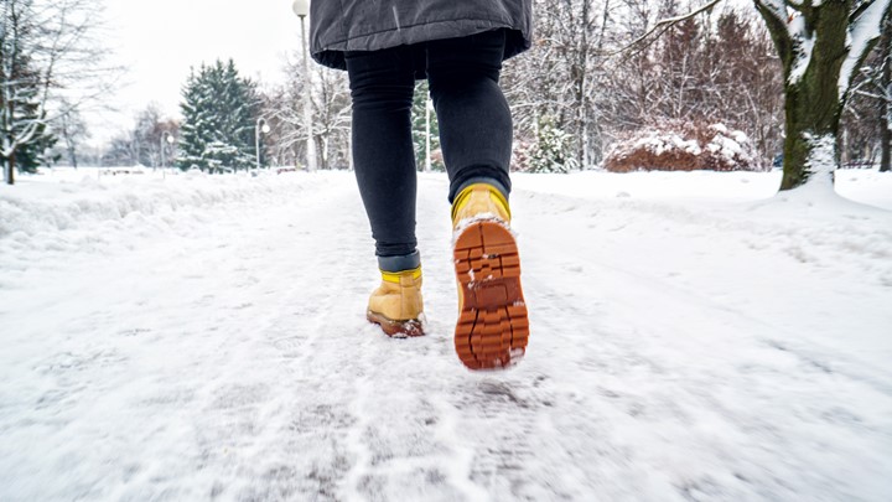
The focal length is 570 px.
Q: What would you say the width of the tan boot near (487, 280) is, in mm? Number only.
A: 94
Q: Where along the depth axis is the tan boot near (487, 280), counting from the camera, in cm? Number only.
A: 89.3
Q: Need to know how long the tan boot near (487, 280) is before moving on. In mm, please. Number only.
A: 290
